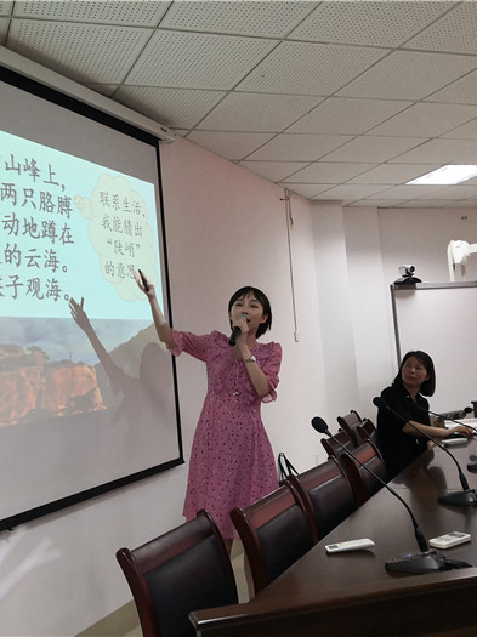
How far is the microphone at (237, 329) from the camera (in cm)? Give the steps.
Opposite edges: (242, 315), (232, 346)
Actual size parallel to the image plane ≈ 13.9 cm
Size in pixels = √((242 − 232)² + (346 − 315)²) = 33 px
Focal length ≈ 660 px
Distance from the camera = focal length × actual size / size in pixels = 660 × 13.9 / 33 = 278.0 cm
